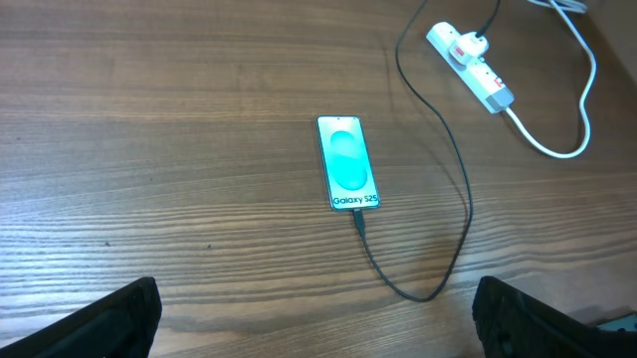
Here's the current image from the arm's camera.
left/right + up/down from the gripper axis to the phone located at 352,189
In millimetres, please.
46 to the right, 133 down

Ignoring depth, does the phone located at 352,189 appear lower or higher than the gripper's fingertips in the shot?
higher

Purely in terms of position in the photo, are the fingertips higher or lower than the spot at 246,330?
higher

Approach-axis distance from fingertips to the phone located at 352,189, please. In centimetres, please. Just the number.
31.7

